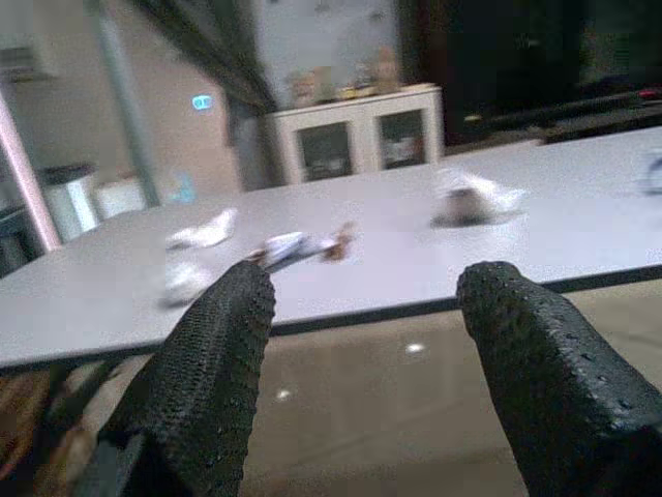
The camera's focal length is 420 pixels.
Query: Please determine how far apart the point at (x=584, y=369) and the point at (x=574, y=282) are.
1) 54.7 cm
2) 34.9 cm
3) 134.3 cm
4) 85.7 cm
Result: 2
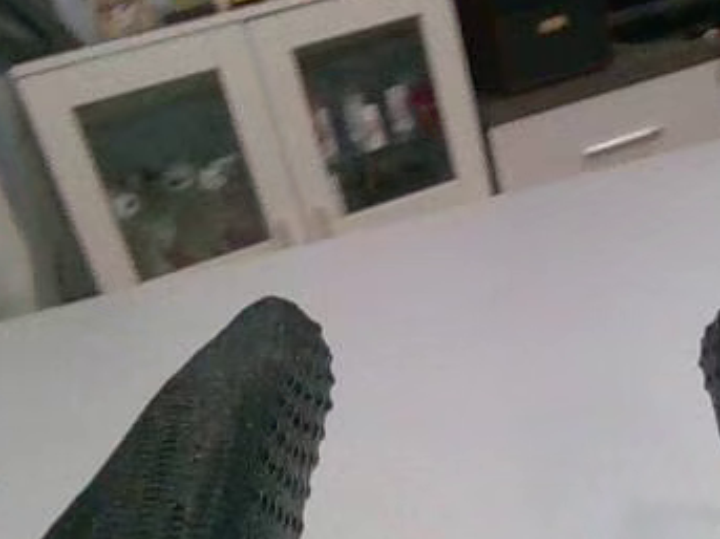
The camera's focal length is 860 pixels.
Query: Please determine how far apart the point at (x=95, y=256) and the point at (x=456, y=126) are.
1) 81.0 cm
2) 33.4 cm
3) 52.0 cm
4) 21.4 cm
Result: 3
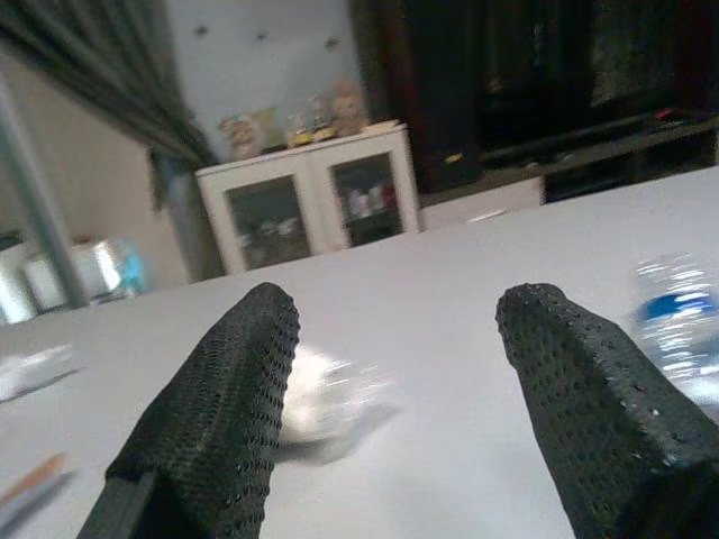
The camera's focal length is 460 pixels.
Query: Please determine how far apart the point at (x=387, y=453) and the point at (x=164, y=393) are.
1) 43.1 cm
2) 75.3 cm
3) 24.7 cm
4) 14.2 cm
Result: 3
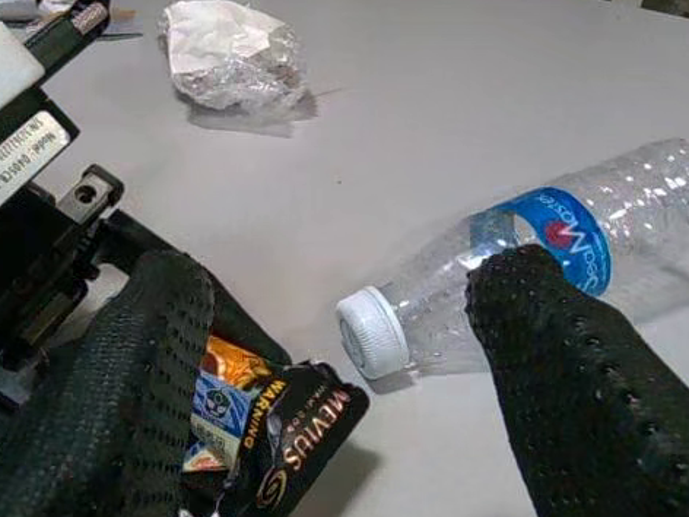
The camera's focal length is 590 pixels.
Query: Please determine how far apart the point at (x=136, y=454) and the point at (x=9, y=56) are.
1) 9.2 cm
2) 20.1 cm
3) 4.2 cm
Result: 1
